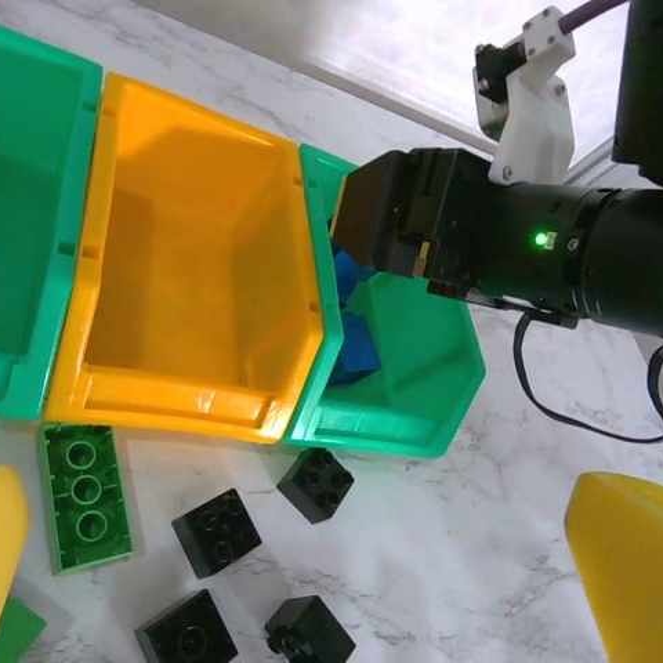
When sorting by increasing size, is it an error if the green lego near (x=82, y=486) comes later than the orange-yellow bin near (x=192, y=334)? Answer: yes
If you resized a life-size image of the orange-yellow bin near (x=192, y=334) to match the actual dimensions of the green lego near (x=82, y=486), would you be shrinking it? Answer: yes
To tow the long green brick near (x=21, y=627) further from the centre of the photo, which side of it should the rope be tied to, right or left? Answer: left
